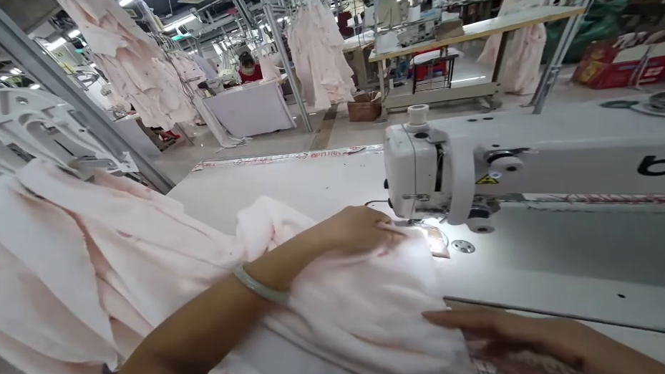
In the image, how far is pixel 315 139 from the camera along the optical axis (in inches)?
92.41

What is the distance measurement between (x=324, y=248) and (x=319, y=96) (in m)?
2.255

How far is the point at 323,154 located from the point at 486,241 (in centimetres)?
38.2

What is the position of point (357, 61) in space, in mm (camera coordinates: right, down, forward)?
(366, -2282, 3039)

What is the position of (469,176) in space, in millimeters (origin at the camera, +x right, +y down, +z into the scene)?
(89, -12, 187)

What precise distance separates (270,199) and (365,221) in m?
0.199

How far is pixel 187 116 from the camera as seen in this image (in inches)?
86.39

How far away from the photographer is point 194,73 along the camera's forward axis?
2036 mm

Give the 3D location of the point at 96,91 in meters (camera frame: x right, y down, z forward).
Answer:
(-4.190, -2.236, 2.757)

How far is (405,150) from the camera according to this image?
0.224 meters

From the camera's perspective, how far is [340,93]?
7.406 feet

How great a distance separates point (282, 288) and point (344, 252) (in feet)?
0.369

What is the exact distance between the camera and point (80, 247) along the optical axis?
8.22 inches

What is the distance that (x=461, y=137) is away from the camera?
17.9 centimetres

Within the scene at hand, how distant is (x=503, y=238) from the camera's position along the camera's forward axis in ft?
1.269

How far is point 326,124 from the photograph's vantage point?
8.485 feet

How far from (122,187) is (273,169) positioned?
37.6cm

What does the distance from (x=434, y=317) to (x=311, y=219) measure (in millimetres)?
204
